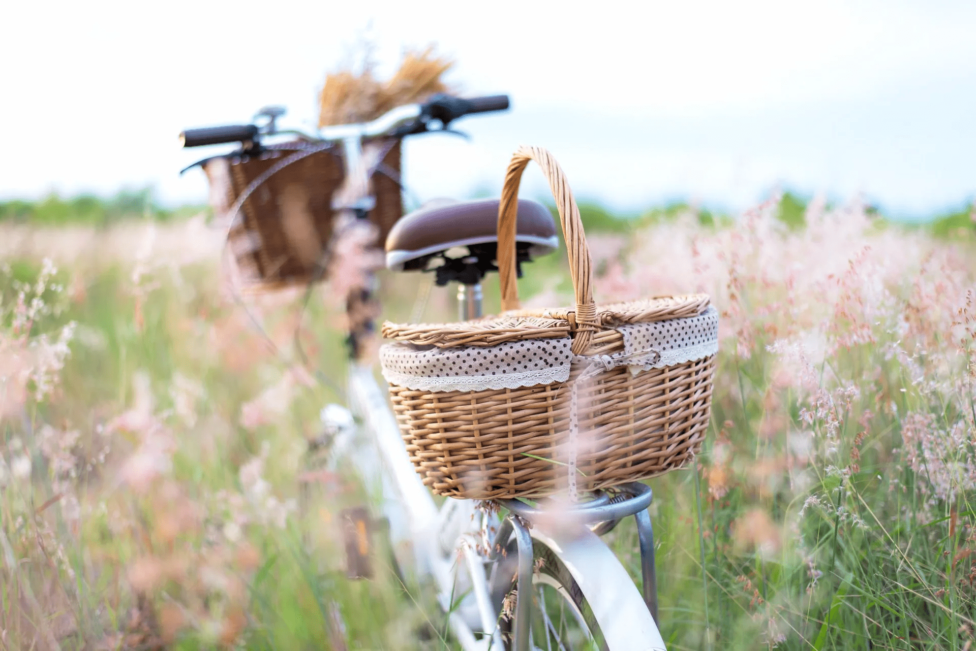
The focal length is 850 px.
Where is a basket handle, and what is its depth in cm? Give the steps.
Pixel: (570, 233)
Edge pixels: (519, 147), (582, 352)
Size in pixels = sqrt((582 - 519)**2 + (352 - 147)**2) = 214 px
Physical size ~ 22.5 cm
Distance = focal length * physical size / size in pixels = 850 * 22.5 / 214 = 89.4 cm
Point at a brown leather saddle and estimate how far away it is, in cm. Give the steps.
Pixel: (463, 234)
Edge pixels: (387, 246), (554, 228)
Size in pixels = sqrt((554 - 387)**2 + (246 - 228)**2) = 168 px
Physical size ~ 23.7 cm
Distance = focal length * physical size / size in pixels = 850 * 23.7 / 168 = 119.9 cm
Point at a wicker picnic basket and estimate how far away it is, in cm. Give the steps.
Pixel: (553, 381)
Edge pixels: (395, 408), (714, 352)
Size in pixels = sqrt((714 - 395)**2 + (408 - 352)**2) = 324 px
Physical size ~ 34.5 cm
Distance = focal length * physical size / size in pixels = 850 * 34.5 / 324 = 90.5 cm
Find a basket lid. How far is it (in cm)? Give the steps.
Pixel: (543, 324)
Edge pixels: (388, 338), (707, 303)
Size in pixels = sqrt((707 - 388)**2 + (338 - 303)**2) = 321 px
Physical size ~ 34.2 cm
Distance = focal length * physical size / size in pixels = 850 * 34.2 / 321 = 90.6 cm
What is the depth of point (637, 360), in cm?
88.8
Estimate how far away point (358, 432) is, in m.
1.622
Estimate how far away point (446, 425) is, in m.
0.911
